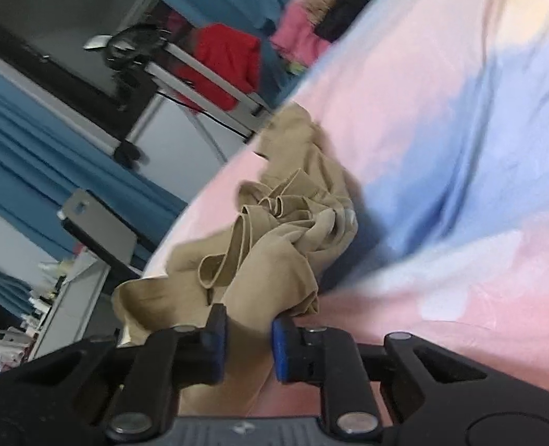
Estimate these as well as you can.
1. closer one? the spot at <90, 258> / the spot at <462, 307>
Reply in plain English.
When the spot at <90, 258> and the spot at <462, 307> are compared by distance to the camera, the closer is the spot at <462, 307>.
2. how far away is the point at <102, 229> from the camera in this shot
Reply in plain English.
Seen from the camera, the point at <102, 229> lies at a depth of 140.7cm.
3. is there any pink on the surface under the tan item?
Yes, the surface under it is partly pink.
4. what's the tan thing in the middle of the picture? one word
Cloth
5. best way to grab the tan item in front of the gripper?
Pinch a raised part, lift gently
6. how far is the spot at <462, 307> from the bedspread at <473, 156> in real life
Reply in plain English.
Measured point to point, the bedspread at <473, 156> and the spot at <462, 307> are 11.5cm apart.
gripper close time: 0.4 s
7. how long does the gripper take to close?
The gripper takes 0.4 s to close.
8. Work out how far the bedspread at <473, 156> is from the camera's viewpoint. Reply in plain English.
The bedspread at <473, 156> lies at roughly 25.3cm from the camera.
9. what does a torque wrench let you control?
How tight a bolt gets
